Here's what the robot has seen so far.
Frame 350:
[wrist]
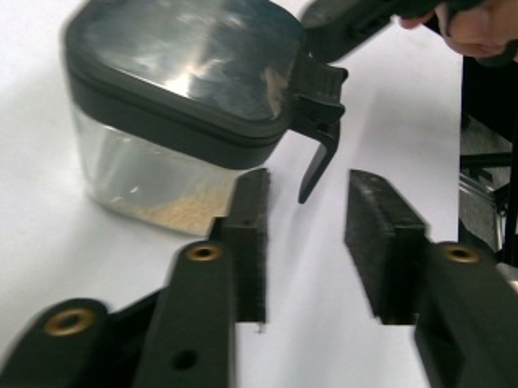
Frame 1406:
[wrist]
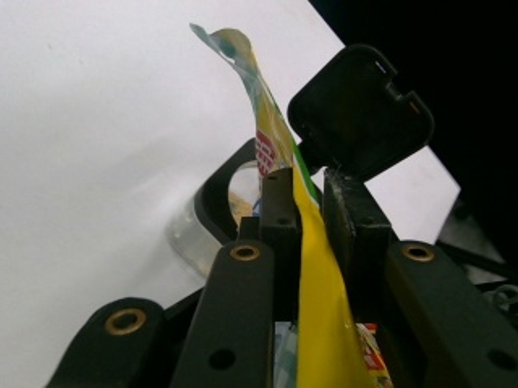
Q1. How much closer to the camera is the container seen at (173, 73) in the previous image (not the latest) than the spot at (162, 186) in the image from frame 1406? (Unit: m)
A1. 0.166 metres

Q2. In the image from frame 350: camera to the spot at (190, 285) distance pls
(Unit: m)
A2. 0.063 metres

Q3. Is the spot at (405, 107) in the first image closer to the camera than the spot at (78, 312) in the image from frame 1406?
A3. no

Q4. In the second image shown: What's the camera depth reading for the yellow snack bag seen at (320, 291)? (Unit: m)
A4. 0.079 metres

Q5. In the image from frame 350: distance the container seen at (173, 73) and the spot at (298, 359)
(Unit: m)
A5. 0.135 metres

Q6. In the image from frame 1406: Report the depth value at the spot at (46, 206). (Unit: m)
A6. 0.232 metres

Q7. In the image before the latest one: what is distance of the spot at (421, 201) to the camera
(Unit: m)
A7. 0.241 metres

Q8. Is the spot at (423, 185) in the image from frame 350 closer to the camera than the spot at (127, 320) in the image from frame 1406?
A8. no

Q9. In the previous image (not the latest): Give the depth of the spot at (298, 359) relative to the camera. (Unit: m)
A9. 0.164 metres

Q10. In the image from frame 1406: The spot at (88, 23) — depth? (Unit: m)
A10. 0.290 metres

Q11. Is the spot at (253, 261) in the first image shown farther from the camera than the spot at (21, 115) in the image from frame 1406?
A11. no

